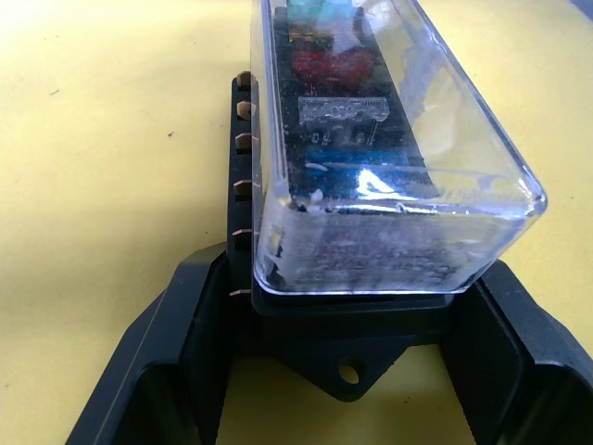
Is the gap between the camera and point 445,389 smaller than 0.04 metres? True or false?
False.
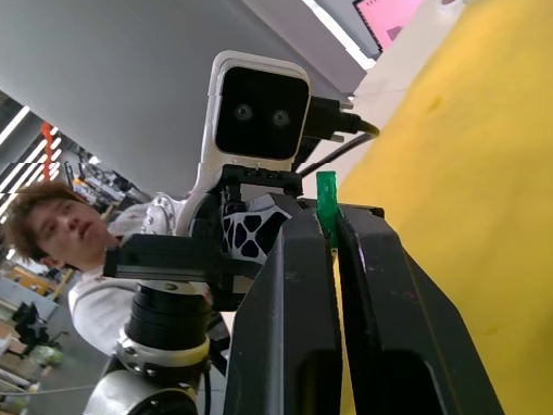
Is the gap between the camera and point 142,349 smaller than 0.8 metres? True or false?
True.
